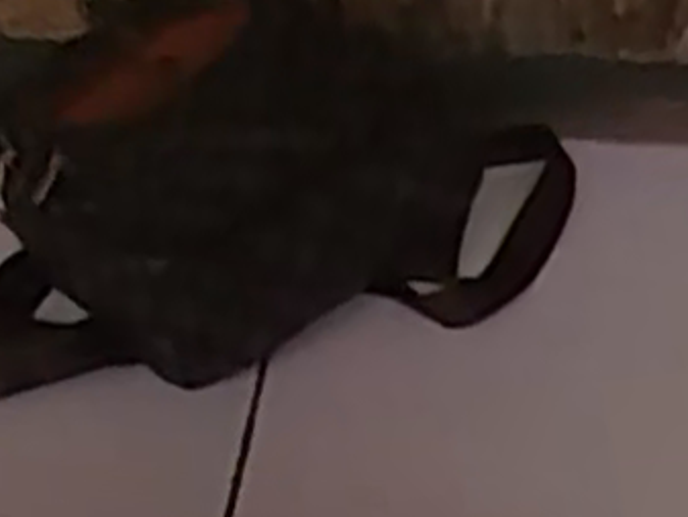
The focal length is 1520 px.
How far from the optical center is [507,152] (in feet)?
3.370

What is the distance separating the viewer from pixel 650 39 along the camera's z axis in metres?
1.035

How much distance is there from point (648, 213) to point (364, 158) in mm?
337

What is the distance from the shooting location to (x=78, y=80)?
982 mm

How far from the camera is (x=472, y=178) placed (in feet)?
3.347

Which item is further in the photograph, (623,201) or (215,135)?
(623,201)

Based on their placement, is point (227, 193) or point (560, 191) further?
point (560, 191)

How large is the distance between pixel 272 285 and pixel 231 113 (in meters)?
0.103

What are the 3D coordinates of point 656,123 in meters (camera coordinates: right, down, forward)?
(0.217, -0.094, 1.077)

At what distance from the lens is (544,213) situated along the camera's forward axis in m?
1.018

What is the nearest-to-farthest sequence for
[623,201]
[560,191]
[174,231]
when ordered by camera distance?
[174,231], [560,191], [623,201]

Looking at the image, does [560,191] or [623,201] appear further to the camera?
[623,201]

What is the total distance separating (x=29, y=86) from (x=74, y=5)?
0.077m

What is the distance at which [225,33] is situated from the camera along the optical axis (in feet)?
3.050

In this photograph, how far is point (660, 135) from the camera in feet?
3.551

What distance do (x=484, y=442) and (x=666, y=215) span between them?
0.706ft

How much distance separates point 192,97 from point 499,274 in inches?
8.79

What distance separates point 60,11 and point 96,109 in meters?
0.129

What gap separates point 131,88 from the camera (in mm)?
947

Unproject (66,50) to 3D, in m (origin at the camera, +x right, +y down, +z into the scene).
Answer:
(-0.188, -0.141, 1.020)

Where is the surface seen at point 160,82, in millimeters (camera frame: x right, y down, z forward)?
(-113, -108, 928)

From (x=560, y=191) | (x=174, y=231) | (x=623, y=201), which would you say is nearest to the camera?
(x=174, y=231)

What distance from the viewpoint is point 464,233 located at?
1.031 m
